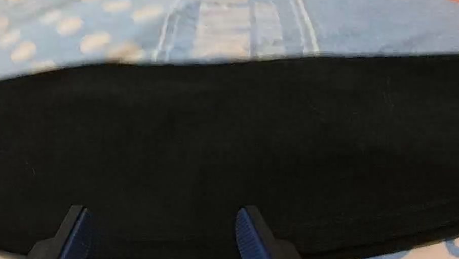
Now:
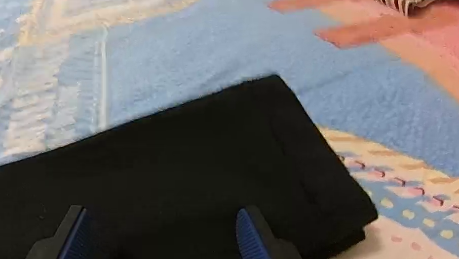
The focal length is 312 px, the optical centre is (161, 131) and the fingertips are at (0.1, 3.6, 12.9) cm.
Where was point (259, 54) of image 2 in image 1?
[445, 30]
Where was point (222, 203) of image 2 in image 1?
[457, 153]
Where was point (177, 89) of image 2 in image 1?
[384, 36]
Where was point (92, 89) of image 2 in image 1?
[292, 13]
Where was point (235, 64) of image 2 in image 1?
[427, 33]
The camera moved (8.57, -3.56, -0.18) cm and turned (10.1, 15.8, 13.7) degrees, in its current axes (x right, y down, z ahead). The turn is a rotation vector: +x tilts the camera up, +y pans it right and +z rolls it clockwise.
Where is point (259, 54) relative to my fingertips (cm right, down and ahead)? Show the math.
Match in image 1: (445, 30)
Lens distortion: too large to triangulate
Depth by eye ≈ 26.3 cm
Right of the camera ≈ 8.8 cm
Down from the camera ≈ -6.9 cm
From the fingertips = (right, down, depth) − fingertips = (8.8, -6.9, 26.3) − (0.1, 3.6, 12.9) = (8.7, -10.5, 13.4) cm
Between the fingers? no
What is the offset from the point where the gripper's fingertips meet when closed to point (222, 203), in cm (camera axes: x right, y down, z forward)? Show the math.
Match in image 1: (457, 153)
Lens distortion: too large to triangulate
Depth by eye ≈ 14.2 cm
Right of the camera = (x − centre x) × depth ÷ focal length = (222 − 161) × 14.2 ÷ 312 = 2.8 cm
Down from the camera = (y − centre y) × depth ÷ focal length = (203 − 131) × 14.2 ÷ 312 = 3.3 cm
From the fingertips = (right, down, depth) − fingertips = (2.8, 3.3, 14.2) − (0.1, 3.6, 12.9) = (2.7, -0.3, 1.3) cm
Between the fingers? maybe
